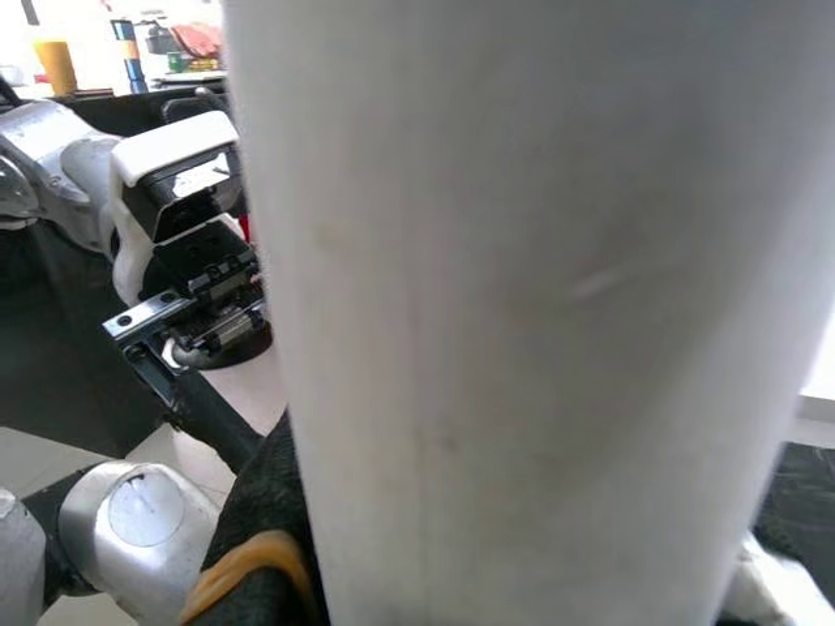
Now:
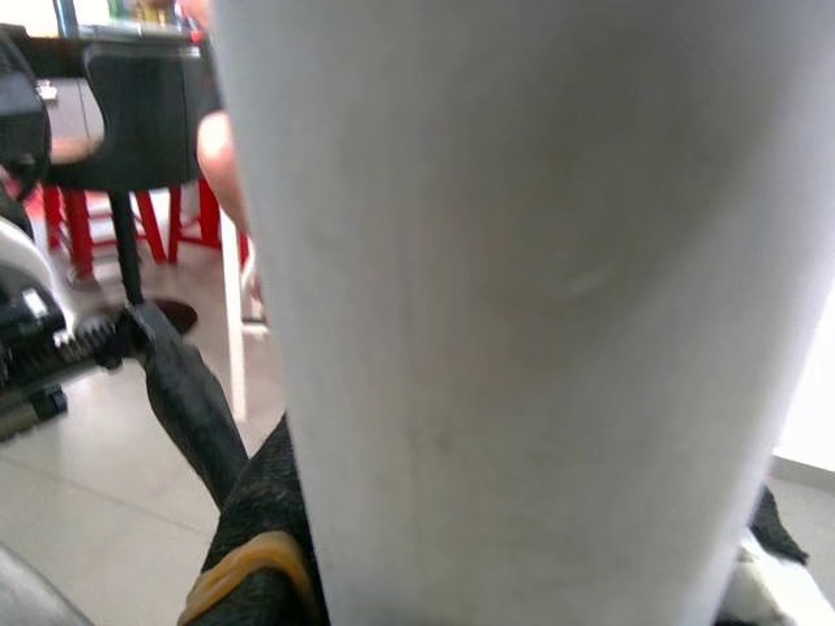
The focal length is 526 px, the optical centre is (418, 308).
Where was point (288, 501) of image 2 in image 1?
on the gripper
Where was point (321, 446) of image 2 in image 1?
on the gripper
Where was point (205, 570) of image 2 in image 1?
on the gripper
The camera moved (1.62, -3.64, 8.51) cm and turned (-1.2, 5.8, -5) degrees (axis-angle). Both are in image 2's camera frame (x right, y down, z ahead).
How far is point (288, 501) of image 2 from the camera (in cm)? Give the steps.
Same point in image 1: it moves with the camera, so can't triangulate
Depth by eye ≈ 6.6 cm
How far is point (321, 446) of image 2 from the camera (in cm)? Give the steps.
Same point in image 1: it moves with the camera, so can't triangulate
Depth by eye ≈ 6.1 cm
